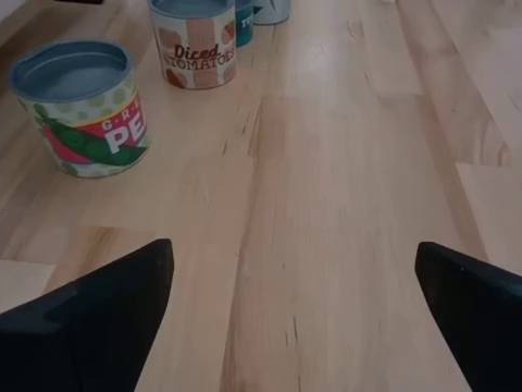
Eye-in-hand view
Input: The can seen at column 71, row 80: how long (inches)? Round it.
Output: 3in
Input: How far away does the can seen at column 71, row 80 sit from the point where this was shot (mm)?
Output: 205mm
